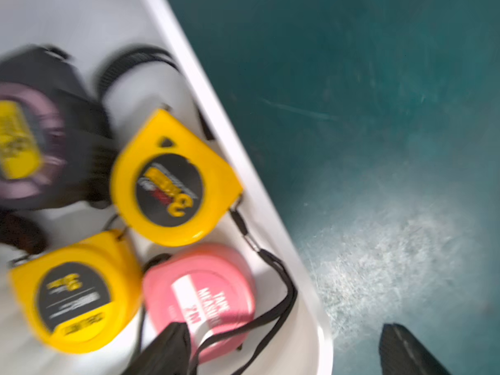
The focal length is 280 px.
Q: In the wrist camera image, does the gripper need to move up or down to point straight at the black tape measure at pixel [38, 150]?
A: up
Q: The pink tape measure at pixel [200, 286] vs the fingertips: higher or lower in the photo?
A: higher
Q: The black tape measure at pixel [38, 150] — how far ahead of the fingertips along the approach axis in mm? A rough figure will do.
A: 57 mm
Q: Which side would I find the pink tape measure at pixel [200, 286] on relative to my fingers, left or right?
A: left
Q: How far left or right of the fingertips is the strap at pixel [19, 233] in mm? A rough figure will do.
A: left: 146 mm
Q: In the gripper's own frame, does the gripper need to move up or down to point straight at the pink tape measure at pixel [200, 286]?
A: down
